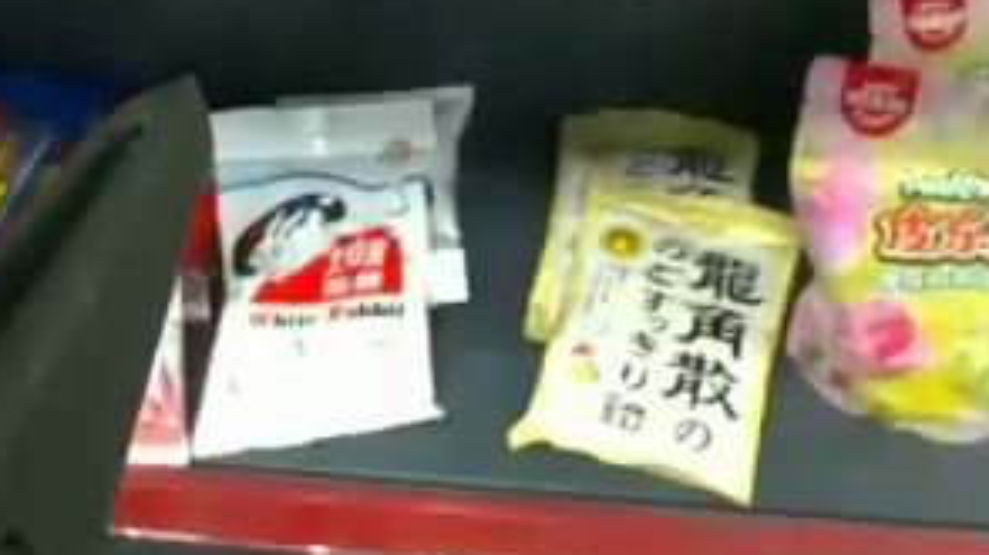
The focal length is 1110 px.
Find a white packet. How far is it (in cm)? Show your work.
Pixel: (324, 166)
Edge pixels: (226, 279), (425, 275)
Size in the image = sqrt((425 - 226)^2 + (279 - 275)^2) = 199 px
True size ≈ 11.6 cm
Depth = focal length * true size / size in the image = 1110 * 11.6 / 199 = 64.7 cm
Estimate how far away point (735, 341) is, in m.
0.63
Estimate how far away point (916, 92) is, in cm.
53.3
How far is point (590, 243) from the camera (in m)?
0.68
